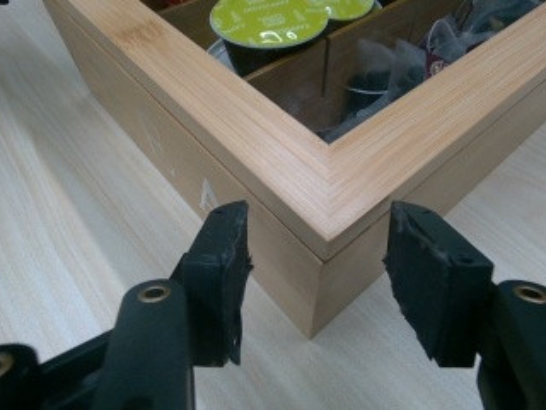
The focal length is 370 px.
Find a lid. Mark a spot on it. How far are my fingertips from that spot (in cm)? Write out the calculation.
Where the fingertips would meet: pixel (315, 226), depth ≈ 11.2 cm
Lid: pixel (255, 23), depth ≈ 16.0 cm
Forward = object depth - fingertip depth = 16.0 - 11.2 = 4.8 cm
Right of the fingertips ≈ -2.2 cm
Down from the fingertips ≈ -8.5 cm
Distance = sqrt(forward^2 + right^2 + down^2) = sqrt(4.8^2 + (-2.2)^2 + (-8.5)^2) = 10.0 cm
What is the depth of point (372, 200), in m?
0.10
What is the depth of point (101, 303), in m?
0.17
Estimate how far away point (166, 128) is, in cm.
15.4
